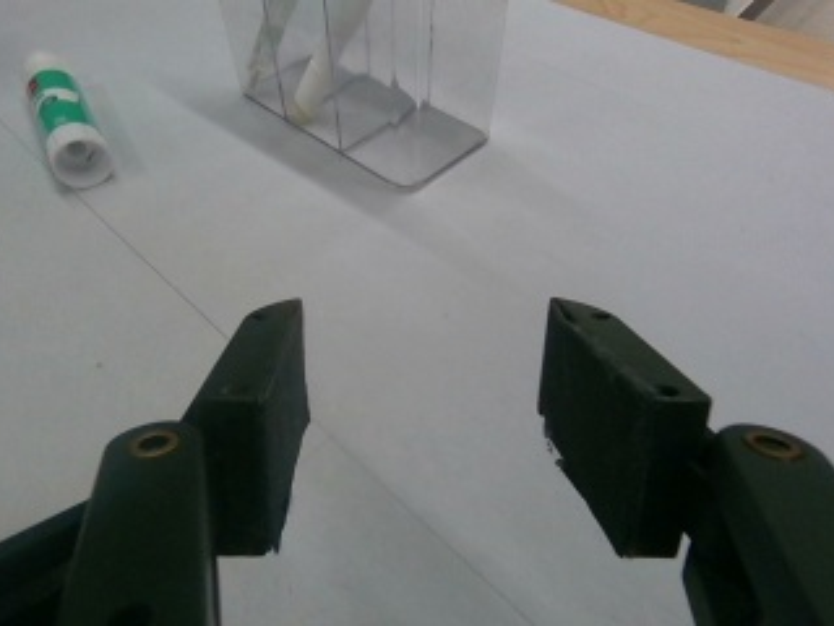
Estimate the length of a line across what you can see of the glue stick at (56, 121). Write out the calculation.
True span ≈ 2.4 cm
Edge pixels: (37, 128), (89, 111)
Apparent span = √((89 − 37)² + (128 − 111)²) = 55 px
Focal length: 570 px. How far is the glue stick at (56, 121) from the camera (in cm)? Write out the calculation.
Depth = focal length × true span ÷ apparent span = 570 × 2.4 ÷ 55 = 24.9 cm
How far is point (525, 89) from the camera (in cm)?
29.3
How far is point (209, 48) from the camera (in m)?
0.34
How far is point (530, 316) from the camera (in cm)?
20.1
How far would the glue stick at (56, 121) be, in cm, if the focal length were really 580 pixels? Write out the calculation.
Depth = focal length × true span ÷ apparent span = 580 × 2.4 ÷ 55 = 25.3 cm
